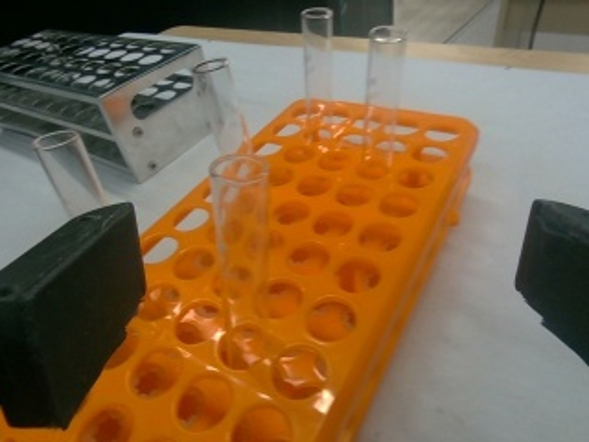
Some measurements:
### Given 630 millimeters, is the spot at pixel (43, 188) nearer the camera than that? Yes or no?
Yes.

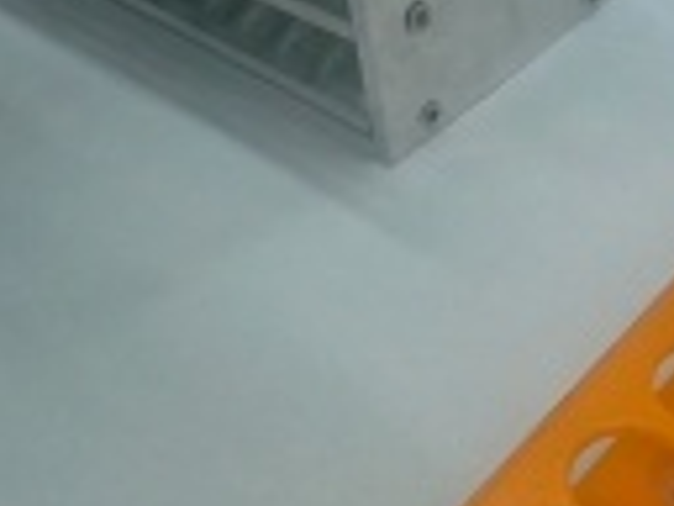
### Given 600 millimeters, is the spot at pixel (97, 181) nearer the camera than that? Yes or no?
Yes.

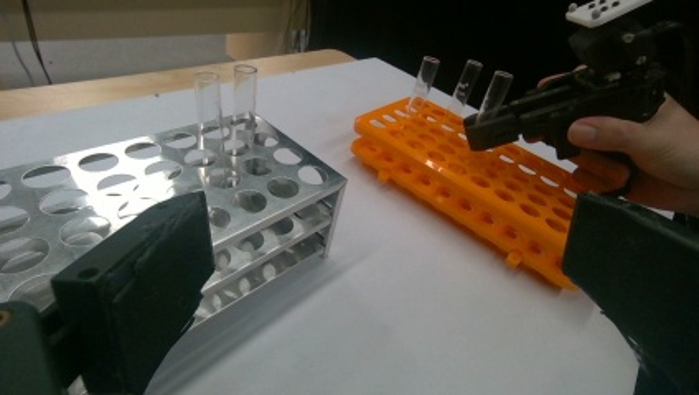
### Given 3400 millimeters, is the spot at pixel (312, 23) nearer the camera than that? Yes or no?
Yes.

